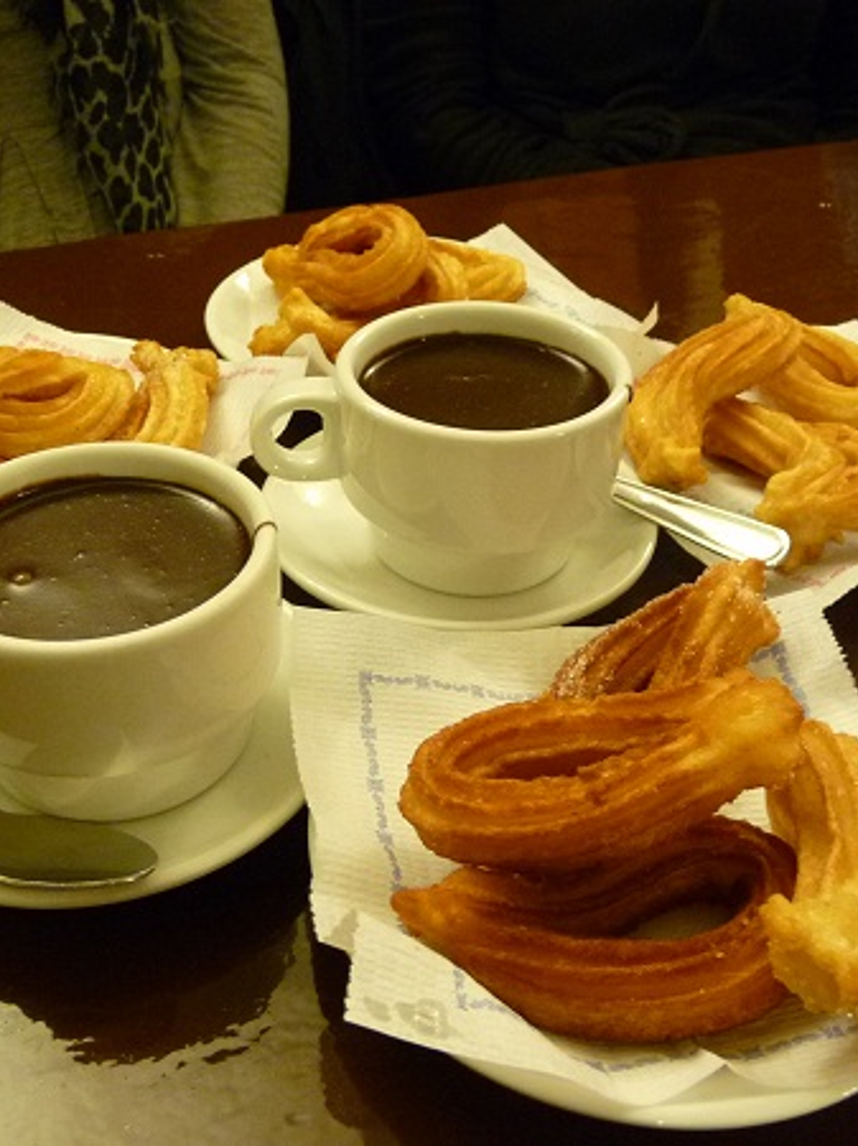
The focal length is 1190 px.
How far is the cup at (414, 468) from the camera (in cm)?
41.3
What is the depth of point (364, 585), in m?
0.425
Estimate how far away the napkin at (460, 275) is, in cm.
55.5
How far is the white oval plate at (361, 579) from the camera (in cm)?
43.6
